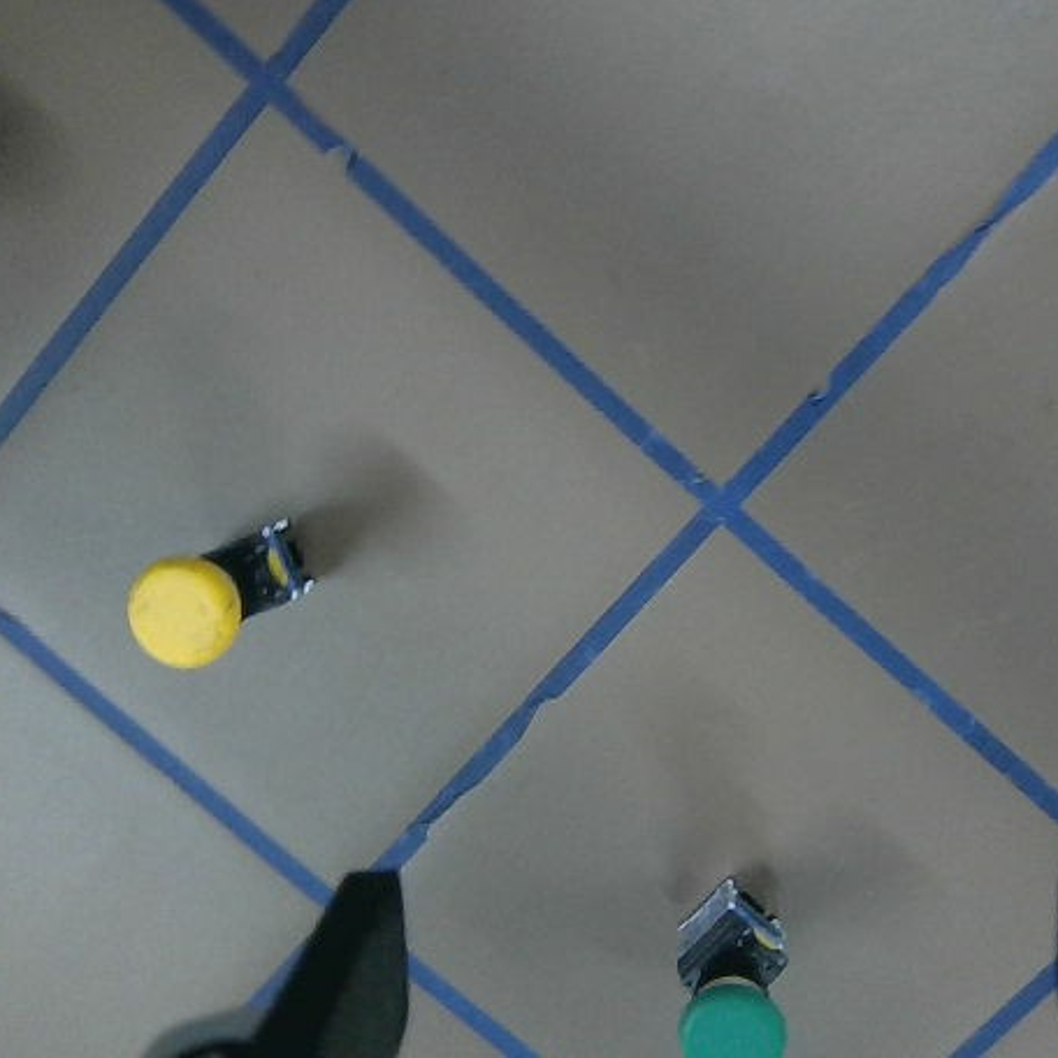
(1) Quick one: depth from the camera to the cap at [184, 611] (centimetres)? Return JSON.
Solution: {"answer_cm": 36.7}
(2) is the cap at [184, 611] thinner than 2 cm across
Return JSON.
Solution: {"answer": false}
